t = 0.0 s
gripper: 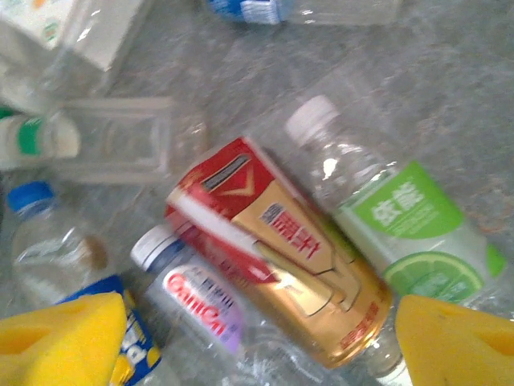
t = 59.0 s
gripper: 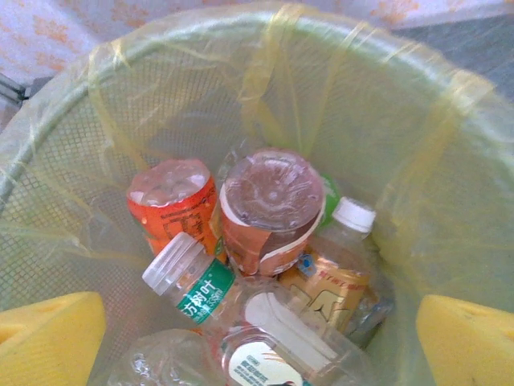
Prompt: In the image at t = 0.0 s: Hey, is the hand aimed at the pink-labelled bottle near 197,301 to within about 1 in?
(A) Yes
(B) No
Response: B

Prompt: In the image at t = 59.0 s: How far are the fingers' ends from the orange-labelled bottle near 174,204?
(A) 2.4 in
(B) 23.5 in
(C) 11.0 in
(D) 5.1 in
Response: D

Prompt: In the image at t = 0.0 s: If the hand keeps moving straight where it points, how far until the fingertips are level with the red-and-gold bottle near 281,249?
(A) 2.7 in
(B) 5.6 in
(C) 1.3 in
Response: A

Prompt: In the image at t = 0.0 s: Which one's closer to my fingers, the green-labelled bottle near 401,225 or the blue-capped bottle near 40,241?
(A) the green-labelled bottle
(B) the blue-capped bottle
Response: A

